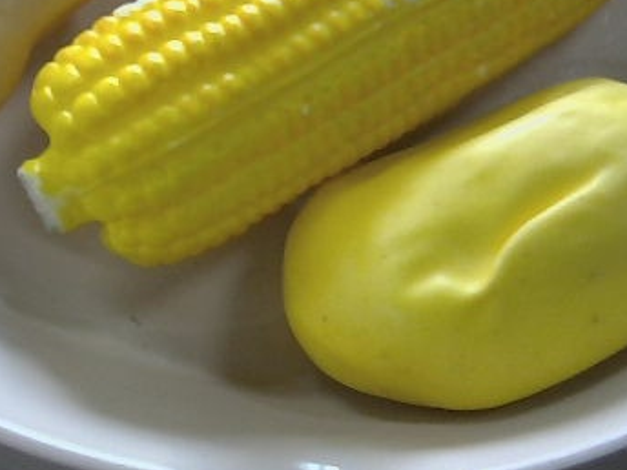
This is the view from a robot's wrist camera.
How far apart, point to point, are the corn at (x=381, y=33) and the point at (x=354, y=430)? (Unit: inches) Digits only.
3.0
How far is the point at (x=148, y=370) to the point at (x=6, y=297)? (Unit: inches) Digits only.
1.4
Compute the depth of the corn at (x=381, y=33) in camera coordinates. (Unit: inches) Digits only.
6.3
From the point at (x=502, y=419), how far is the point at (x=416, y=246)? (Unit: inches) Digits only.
1.5
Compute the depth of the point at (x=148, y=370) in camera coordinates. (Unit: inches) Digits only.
7.3
